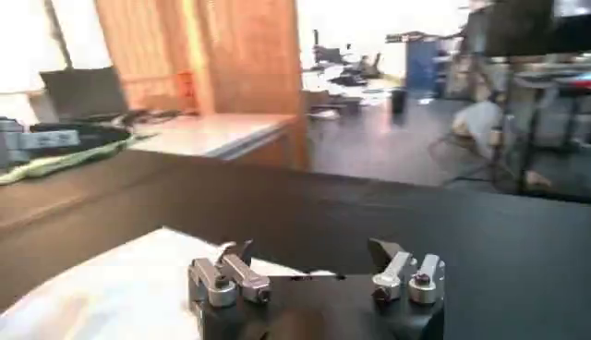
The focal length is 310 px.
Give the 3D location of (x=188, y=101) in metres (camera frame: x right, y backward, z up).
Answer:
(-0.556, -1.540, 0.377)

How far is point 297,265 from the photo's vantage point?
36.9 centimetres

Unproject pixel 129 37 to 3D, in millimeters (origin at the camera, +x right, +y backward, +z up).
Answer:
(-1070, -1915, 874)

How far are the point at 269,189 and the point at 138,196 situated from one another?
270 millimetres

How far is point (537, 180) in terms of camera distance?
7.340ft

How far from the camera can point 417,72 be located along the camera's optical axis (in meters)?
6.861

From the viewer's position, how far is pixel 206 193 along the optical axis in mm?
602

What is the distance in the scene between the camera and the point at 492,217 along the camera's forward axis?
43.7 cm

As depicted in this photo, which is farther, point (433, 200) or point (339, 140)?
point (339, 140)

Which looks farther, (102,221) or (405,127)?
(405,127)

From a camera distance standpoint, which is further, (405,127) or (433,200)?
(405,127)

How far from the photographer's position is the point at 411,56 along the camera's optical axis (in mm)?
6763

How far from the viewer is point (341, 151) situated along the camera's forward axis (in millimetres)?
3491

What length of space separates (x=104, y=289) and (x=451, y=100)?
264.75 inches

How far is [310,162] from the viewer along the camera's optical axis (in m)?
1.209

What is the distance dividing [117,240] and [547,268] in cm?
56.0

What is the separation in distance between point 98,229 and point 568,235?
68.0 cm

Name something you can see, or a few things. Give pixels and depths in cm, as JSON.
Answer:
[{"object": "white shirt", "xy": [112, 297], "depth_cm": 32.4}]
